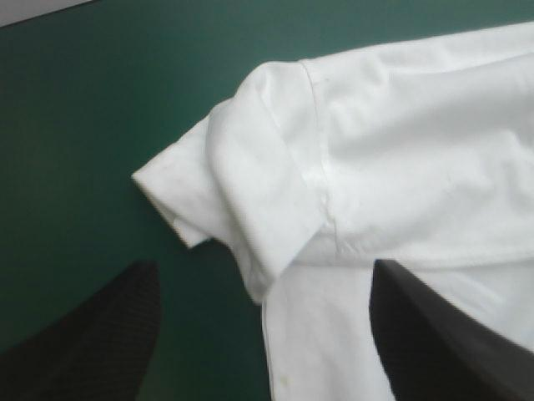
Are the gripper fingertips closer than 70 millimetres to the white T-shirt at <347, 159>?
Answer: no
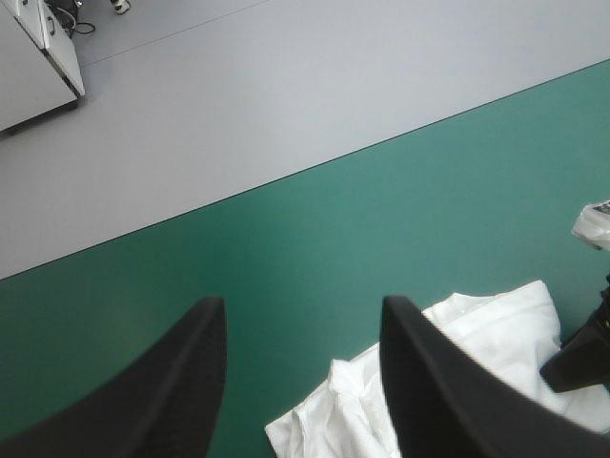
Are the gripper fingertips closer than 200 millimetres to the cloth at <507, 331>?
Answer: no
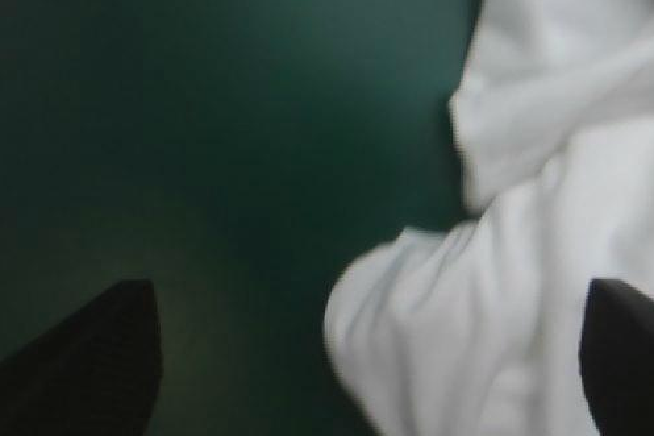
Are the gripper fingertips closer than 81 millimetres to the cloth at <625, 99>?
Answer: no
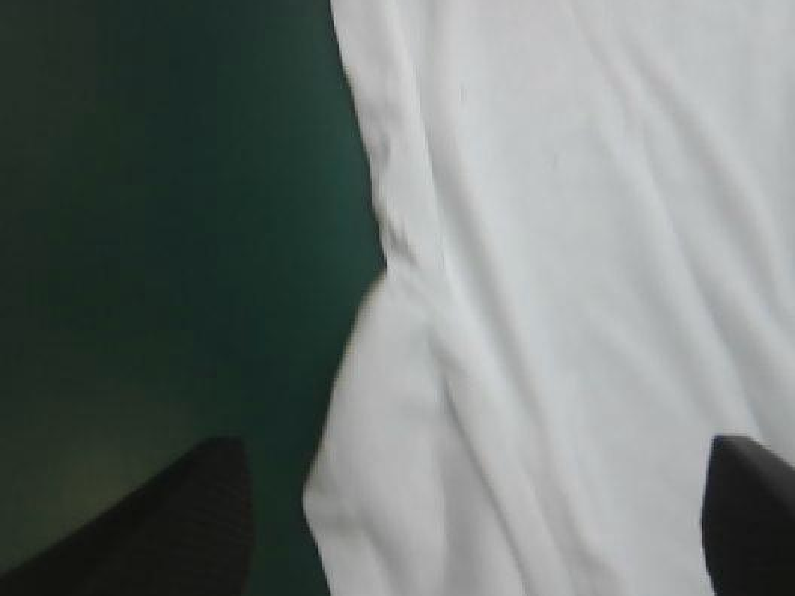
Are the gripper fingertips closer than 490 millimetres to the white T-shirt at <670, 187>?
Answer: yes
